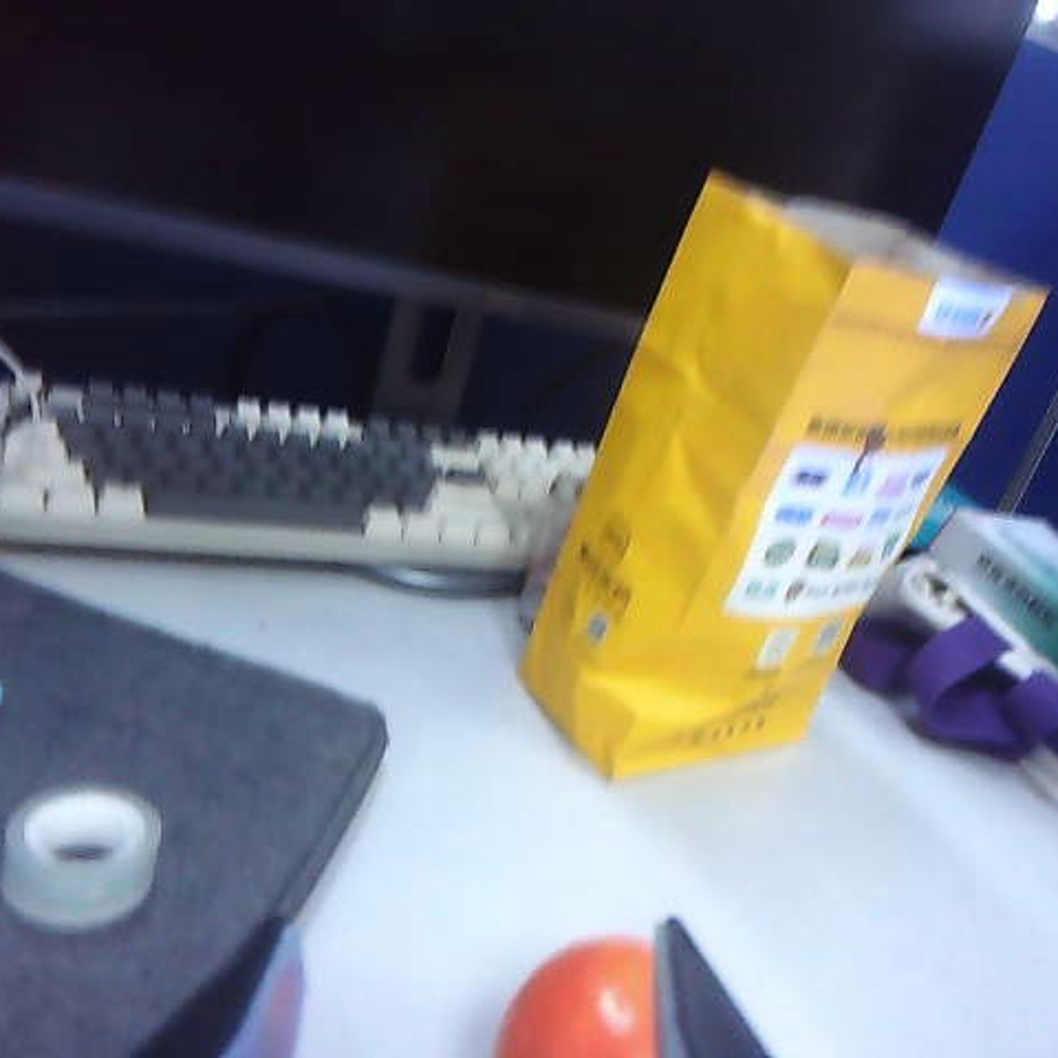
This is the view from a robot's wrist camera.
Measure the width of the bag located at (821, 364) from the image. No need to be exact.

Approximately 16 cm.

